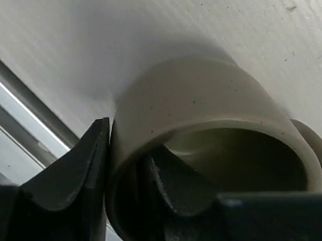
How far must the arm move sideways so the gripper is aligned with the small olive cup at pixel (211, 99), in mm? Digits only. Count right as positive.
27
